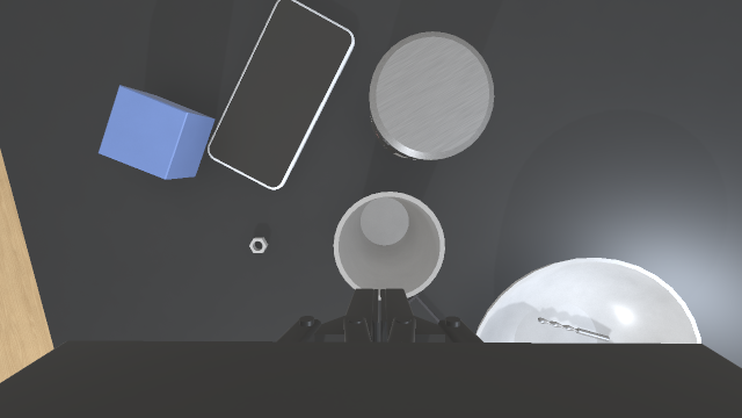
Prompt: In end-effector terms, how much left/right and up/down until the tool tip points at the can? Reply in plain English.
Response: 3.0 cm right and 9.0 cm up.

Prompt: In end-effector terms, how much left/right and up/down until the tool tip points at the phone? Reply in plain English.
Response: 8.1 cm left and 10.4 cm up.

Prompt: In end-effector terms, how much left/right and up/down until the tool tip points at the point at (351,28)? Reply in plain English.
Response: 2.3 cm left and 15.7 cm up.

